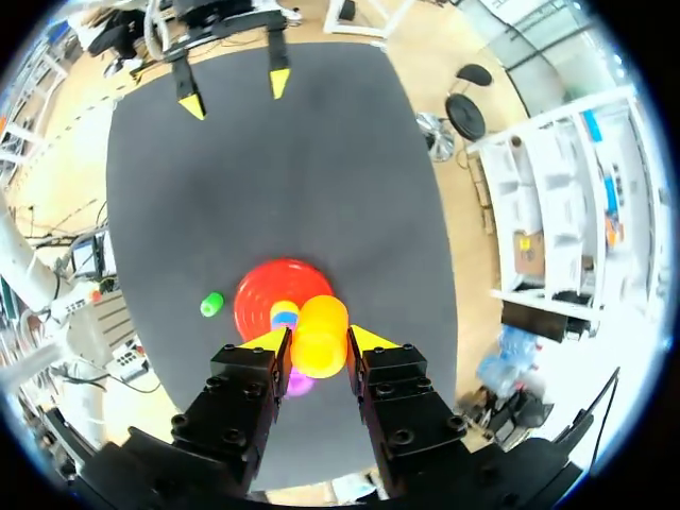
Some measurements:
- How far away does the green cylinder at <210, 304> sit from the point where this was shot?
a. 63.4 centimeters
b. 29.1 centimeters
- b
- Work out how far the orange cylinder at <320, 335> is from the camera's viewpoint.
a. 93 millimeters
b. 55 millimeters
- a
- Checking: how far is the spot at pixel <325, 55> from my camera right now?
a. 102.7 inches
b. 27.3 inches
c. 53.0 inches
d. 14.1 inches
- d
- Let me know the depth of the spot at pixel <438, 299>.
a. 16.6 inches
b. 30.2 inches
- a
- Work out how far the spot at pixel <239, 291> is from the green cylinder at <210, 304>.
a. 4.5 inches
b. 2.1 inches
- b
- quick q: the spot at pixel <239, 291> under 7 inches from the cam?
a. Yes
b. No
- b
